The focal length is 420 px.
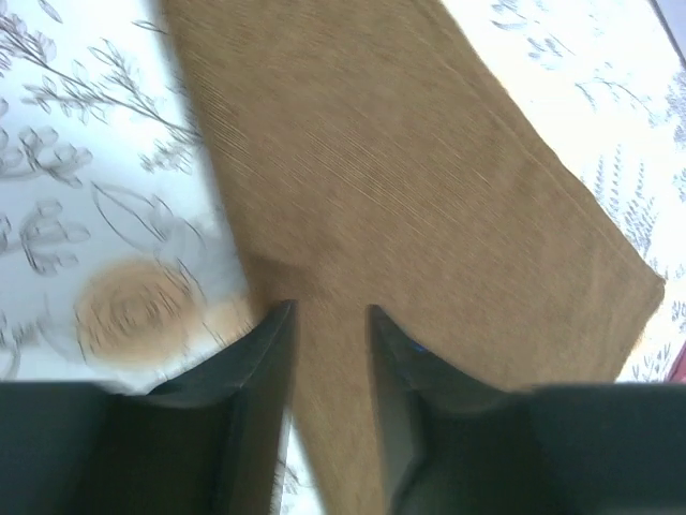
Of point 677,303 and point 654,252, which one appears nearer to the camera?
point 654,252

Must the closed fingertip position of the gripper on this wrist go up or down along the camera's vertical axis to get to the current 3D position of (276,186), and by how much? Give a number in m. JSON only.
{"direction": "up", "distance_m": 0.045}

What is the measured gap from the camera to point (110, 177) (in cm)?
12.5

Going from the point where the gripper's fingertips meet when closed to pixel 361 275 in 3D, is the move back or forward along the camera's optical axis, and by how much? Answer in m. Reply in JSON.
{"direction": "forward", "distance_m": 0.034}

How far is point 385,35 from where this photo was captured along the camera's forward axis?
0.158 m

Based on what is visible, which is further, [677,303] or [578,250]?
[677,303]

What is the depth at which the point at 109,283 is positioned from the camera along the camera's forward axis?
5.24 inches

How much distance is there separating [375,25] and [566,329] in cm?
24.2

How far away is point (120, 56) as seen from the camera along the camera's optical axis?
118mm

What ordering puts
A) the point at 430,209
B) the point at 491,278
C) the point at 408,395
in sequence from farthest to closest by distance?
the point at 491,278, the point at 430,209, the point at 408,395

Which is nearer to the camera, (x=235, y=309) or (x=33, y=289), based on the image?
(x=33, y=289)

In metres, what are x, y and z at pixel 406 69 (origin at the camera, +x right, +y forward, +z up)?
(0.029, 0.167, 0.077)

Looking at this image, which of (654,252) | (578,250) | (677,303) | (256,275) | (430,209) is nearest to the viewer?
(256,275)

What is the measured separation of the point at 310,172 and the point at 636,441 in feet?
0.457

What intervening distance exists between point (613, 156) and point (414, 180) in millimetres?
166

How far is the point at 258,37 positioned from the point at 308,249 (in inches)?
2.98

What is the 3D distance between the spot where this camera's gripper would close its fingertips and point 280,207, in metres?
0.043

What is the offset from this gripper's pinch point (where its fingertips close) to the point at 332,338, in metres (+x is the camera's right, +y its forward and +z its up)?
(0.001, 0.033, -0.015)

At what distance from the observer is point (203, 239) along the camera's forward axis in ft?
0.475

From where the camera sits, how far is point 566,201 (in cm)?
24.9

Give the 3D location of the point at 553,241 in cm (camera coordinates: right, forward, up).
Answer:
(13.3, 25.3, 1.2)

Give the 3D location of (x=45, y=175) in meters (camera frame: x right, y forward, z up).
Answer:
(-0.081, 0.117, 0.024)

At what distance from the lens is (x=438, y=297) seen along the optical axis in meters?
0.214

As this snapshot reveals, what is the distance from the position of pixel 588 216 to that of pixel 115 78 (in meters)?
0.270

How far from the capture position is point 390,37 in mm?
159

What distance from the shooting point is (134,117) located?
124mm

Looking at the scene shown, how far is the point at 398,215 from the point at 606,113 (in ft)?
0.531
